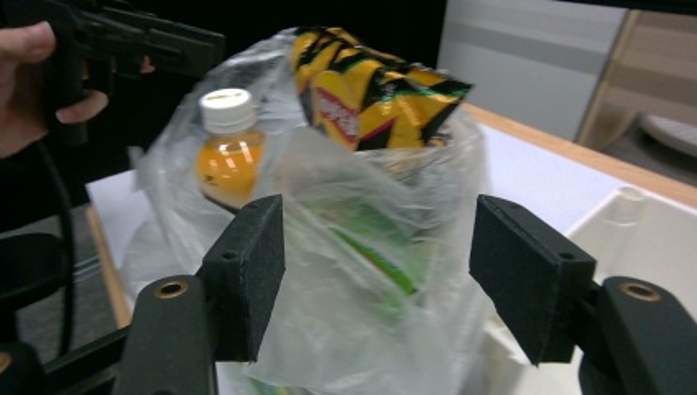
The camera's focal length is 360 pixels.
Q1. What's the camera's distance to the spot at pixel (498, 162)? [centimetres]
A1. 45.2cm.

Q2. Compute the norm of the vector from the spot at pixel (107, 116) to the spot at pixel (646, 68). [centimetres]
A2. 173.1cm.

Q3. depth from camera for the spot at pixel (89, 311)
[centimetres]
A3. 113.5cm.

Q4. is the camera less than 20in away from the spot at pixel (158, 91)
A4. No.

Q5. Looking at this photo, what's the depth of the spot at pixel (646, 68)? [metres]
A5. 1.150m.

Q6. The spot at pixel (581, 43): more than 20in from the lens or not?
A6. Yes.

